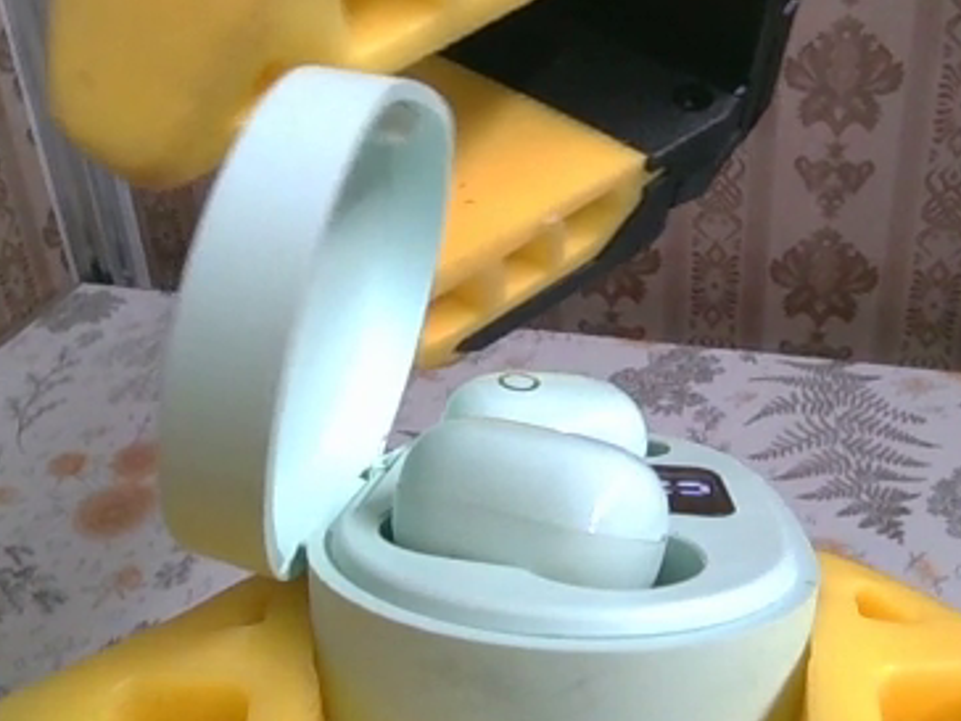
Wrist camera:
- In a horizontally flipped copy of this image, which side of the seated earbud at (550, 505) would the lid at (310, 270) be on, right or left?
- Right.
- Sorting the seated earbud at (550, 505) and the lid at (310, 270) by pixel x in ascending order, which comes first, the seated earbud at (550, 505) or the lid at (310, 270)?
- The lid.
